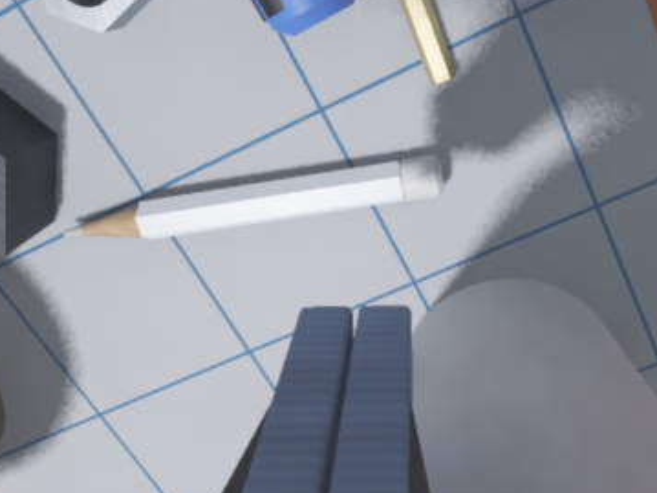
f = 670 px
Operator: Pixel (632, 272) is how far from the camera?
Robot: Around 0.156 m.
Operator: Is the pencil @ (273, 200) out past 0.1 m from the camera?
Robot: yes
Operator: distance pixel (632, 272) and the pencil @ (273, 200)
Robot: The distance is about 0.087 m.
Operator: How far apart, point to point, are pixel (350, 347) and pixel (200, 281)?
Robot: That's roughly 0.086 m.
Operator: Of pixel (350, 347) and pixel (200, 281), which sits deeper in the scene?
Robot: It's pixel (200, 281).
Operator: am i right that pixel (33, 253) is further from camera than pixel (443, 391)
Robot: yes
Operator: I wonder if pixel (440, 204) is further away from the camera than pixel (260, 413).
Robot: no
